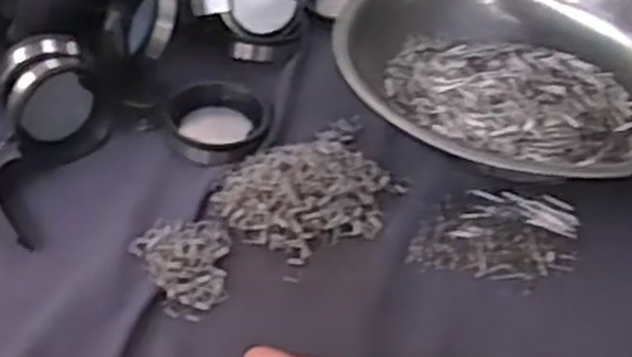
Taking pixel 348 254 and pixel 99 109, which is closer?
pixel 348 254

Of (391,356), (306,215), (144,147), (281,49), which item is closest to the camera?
(391,356)

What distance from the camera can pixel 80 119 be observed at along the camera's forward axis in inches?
23.56

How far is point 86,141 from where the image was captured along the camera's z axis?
1.945ft

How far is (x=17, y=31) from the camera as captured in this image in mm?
611

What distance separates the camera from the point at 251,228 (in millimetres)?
540

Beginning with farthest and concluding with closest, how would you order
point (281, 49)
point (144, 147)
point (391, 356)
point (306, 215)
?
point (281, 49), point (144, 147), point (306, 215), point (391, 356)

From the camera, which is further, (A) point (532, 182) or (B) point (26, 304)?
(A) point (532, 182)

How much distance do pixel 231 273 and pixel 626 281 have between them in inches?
9.19

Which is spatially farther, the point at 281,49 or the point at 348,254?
the point at 281,49

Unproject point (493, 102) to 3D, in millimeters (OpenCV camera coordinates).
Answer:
(126, -54, 640)

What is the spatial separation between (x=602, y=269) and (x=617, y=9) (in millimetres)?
205

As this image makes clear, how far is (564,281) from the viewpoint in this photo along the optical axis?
53.6 cm

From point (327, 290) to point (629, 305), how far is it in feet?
0.572

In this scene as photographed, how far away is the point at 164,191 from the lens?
57.1 centimetres

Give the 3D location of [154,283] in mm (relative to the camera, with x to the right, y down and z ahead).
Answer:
(-94, 61, 511)

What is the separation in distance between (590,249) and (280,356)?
0.771 feet

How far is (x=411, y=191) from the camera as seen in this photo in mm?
584

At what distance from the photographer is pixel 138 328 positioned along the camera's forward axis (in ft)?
1.619

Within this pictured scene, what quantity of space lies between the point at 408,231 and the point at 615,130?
0.177 meters

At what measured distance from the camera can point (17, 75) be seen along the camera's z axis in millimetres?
573

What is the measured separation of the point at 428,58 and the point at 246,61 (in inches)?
5.45

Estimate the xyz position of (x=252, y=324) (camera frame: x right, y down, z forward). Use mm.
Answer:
(-36, 82, 501)
